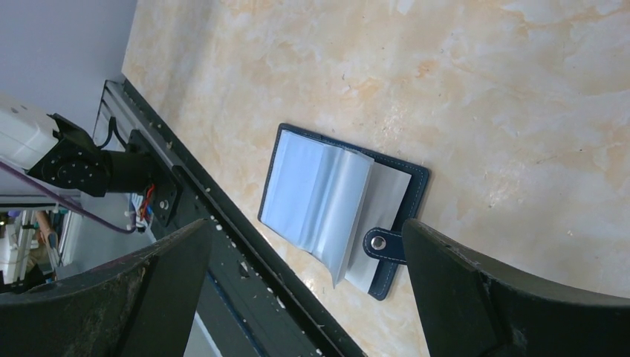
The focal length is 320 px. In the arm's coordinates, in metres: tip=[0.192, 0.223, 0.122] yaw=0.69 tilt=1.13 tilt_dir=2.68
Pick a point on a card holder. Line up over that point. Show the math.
Card holder: pixel (410, 204)
Spot straight below the gripper: (407, 221)
Error right in the image ≈ 0.006 m
Error up in the image ≈ 0.012 m
Image right, in the arm's axes = (cos(yaw), sin(yaw)) = (cos(0.69), sin(0.69)) = (0.771, 0.637)
Image up, in the arm's axes = (-sin(yaw), cos(yaw)) = (-0.637, 0.771)
Move = error right * image right + error up * image up = 0.006 * (0.771, 0.637) + 0.012 * (-0.637, 0.771) = (-0.003, 0.013) m
Goal = tip + move = (0.192, 0.223) + (-0.003, 0.013) = (0.189, 0.236) m
Distance to move = sqrt((-0.003)^2 + 0.013^2) = 0.013 m
Lined up to begin with (within 0.02 m)? 0.013 < 0.02, so yes
